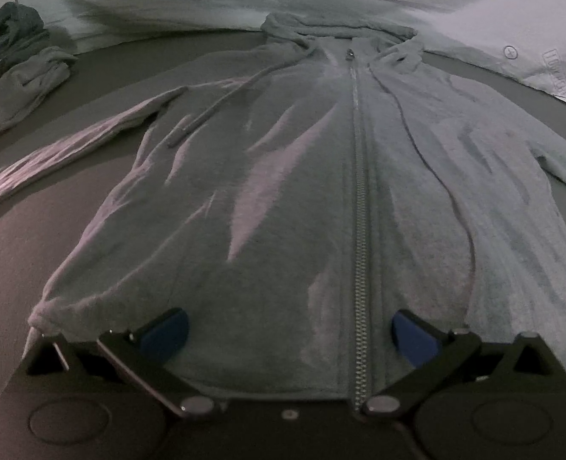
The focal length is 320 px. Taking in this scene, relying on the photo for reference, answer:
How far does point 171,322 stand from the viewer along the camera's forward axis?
116mm

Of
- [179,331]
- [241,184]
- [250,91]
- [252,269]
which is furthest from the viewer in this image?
[250,91]

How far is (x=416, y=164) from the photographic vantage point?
235 millimetres

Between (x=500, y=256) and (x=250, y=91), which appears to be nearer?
(x=500, y=256)

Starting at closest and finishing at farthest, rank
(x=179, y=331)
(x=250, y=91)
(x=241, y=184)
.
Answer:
(x=179, y=331) → (x=241, y=184) → (x=250, y=91)

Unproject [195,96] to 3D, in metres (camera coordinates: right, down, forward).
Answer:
(-0.095, -0.144, 0.309)

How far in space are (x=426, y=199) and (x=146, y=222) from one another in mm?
190

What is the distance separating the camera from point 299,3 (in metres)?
0.444

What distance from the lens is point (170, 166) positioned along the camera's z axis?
0.775ft

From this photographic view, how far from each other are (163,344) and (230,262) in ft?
0.210

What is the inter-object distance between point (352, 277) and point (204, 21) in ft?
1.882

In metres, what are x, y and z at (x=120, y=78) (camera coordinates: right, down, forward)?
(-0.253, -0.233, 0.401)

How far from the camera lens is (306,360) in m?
0.131

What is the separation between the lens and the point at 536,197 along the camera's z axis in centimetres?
21.0

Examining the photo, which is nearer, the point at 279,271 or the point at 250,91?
the point at 279,271

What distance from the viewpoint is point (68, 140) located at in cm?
29.7

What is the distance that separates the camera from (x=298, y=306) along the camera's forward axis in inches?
6.06

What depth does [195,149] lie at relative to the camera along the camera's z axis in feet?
0.818

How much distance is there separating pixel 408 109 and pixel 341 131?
9.4cm

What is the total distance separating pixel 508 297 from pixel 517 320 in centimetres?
1.6

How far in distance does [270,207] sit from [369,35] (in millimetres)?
435

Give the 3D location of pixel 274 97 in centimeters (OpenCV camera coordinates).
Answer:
(-1.0, -13.5, 30.4)
